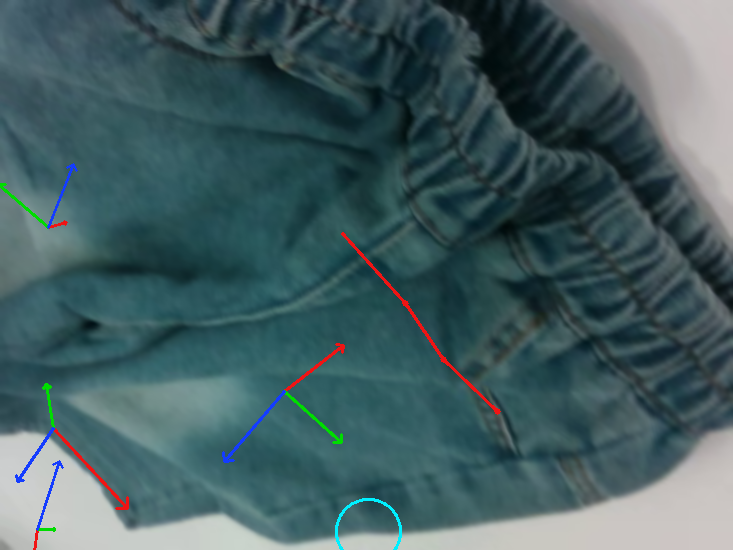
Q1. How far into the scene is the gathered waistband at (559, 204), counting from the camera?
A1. 21.0 cm

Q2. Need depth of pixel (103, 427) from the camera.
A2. 48.3 cm

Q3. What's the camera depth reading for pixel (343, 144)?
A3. 24.3 cm

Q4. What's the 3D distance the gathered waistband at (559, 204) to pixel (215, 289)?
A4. 15.3 cm

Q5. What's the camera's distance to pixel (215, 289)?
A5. 29.7 cm

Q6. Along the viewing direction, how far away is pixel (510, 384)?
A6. 25.4 cm

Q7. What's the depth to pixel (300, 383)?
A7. 34.3 cm

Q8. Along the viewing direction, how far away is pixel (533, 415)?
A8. 27.5 cm

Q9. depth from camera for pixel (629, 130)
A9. 19.9 cm

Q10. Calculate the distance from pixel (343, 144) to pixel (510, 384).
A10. 10.5 cm

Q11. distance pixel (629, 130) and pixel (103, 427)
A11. 41.0 cm

